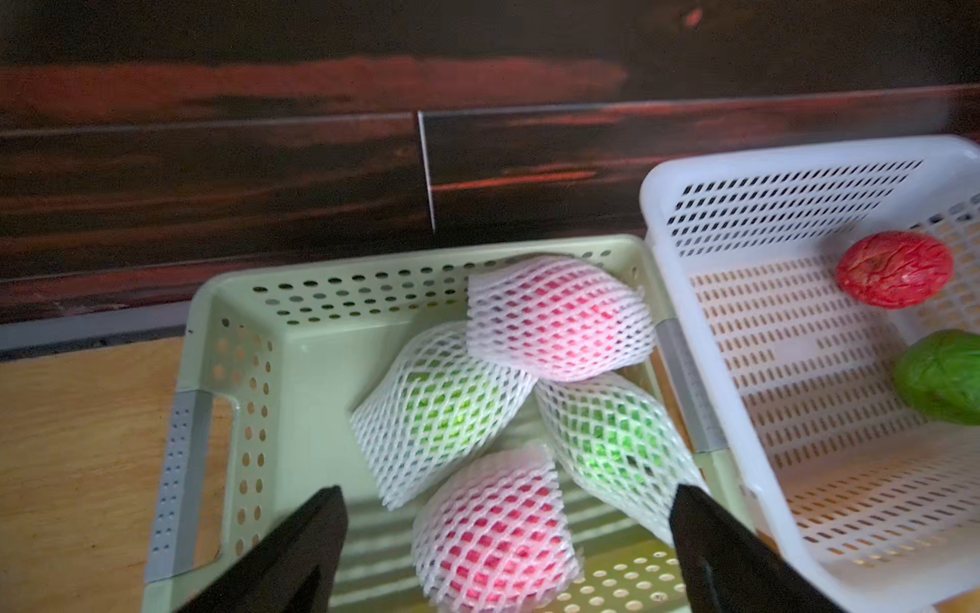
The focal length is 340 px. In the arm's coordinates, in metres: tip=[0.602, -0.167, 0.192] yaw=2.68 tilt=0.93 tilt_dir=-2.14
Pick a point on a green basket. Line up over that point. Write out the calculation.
Green basket: pixel (319, 277)
Where the gripper would land: (474, 496)
Gap right in the picture ≈ -0.102 m
Gap up in the picture ≈ 0.115 m
Picture right, in the arm's axes = (cos(yaw), sin(yaw)) = (cos(2.68), sin(2.68)) = (-0.895, 0.445)
Picture up, in the arm's axes = (-sin(yaw), cos(yaw)) = (-0.445, -0.895)
Move = gap right × picture right + gap up × picture up = -0.102 × (-0.895, 0.445) + 0.115 × (-0.445, -0.895) = (0.040, -0.148) m
Target = tip + move = (0.602, -0.167) + (0.040, -0.148) = (0.642, -0.315) m
Distance to move = √(0.040² + (-0.148)²) = 0.153 m
Lined up before the move (within 0.02 m)? 0.153 ≥ 0.02, so no
